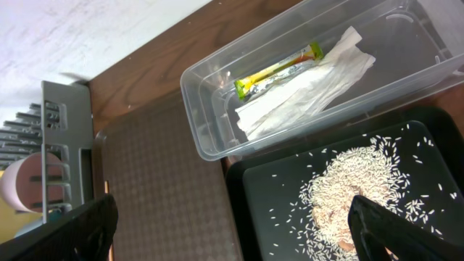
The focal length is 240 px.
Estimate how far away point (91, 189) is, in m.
0.493
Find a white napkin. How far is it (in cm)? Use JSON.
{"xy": [297, 98], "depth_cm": 34.0}
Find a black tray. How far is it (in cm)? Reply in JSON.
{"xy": [268, 195], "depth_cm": 34.8}
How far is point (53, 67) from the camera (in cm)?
50.5
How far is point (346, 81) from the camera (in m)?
0.317
